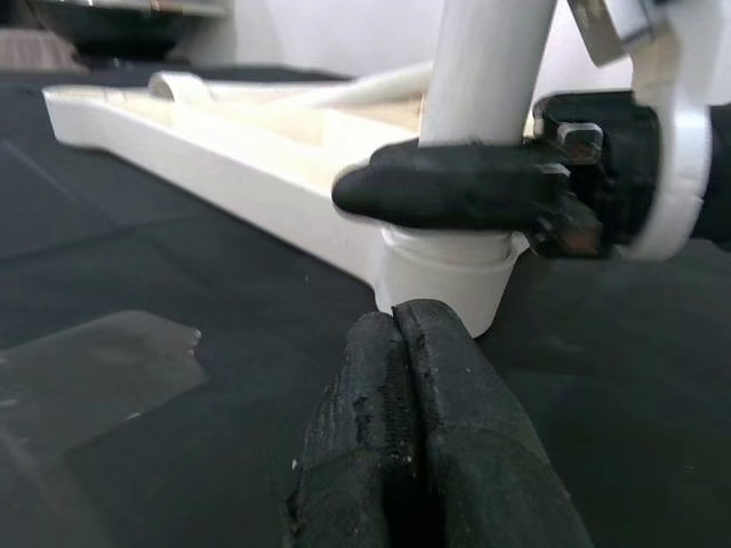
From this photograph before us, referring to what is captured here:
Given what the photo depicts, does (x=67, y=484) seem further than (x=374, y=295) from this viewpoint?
No

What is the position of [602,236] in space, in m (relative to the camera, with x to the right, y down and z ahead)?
(0.074, -0.013, 0.151)

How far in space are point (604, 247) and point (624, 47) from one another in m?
0.063

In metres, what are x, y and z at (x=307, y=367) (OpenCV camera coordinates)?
(-0.024, 0.033, 0.171)

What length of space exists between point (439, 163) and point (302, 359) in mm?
86

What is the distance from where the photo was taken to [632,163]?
143 mm

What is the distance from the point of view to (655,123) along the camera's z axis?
5.60 inches

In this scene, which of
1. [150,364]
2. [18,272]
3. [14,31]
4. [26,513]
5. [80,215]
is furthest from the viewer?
[14,31]

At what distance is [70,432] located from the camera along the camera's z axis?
0.131 meters

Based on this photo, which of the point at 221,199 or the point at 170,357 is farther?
the point at 221,199

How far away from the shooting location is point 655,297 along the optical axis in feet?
0.874

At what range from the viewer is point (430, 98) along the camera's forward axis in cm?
16.8

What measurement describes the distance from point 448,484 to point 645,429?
14.8 centimetres

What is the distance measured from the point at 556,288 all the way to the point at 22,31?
1.345 meters

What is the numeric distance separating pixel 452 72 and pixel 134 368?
0.147m

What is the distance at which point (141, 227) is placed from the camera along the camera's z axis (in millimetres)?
251

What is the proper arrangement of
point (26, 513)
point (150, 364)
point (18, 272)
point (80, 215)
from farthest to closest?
point (80, 215)
point (18, 272)
point (150, 364)
point (26, 513)

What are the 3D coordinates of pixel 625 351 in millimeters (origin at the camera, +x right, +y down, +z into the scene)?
(116, 34, 214)

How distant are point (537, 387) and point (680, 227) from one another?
0.077 m

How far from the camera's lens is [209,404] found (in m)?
0.148

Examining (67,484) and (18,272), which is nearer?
(67,484)

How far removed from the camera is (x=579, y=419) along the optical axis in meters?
0.169

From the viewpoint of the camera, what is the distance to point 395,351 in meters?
0.076
